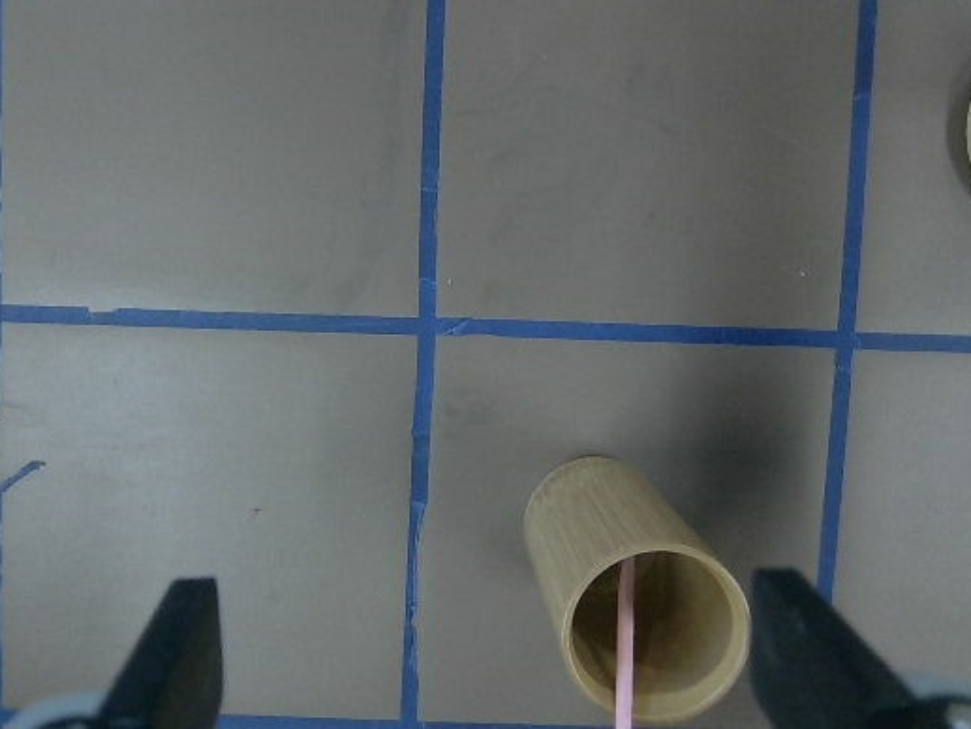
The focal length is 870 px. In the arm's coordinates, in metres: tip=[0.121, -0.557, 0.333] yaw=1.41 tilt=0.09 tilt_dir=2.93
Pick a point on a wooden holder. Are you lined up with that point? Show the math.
Wooden holder: pixel (592, 517)
Going straight down, the gripper lands at: (436, 368)
Gap right in the image ≈ 0.071 m
Gap up in the image ≈ -0.063 m
Image right, in the arm's axes = (cos(yaw), sin(yaw)) = (cos(1.41), sin(1.41)) = (0.160, 0.987)
Image up, in the arm's axes = (-sin(yaw), cos(yaw)) = (-0.987, 0.160)
Move = gap right × image right + gap up × image up = 0.071 × (0.160, 0.987) + (-0.063) × (-0.987, 0.160) = (0.074, 0.060) m
New position = tip + move = (0.121, -0.557) + (0.074, 0.060) = (0.195, -0.497) m
Length of the move = √(0.074² + 0.060²) = 0.095 m
Lined up (within 0.02 m)? 0.095 ≥ 0.02, so no
